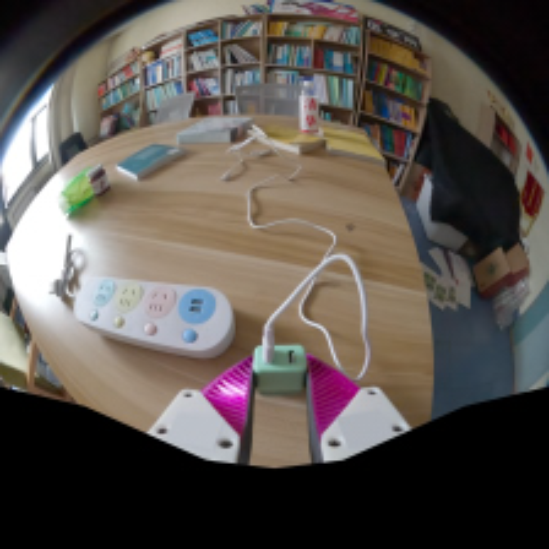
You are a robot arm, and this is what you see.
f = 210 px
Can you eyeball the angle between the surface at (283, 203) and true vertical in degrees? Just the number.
90
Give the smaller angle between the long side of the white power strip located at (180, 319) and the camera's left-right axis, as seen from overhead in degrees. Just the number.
2
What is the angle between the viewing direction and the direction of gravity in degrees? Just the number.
36
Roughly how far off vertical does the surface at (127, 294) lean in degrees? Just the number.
89
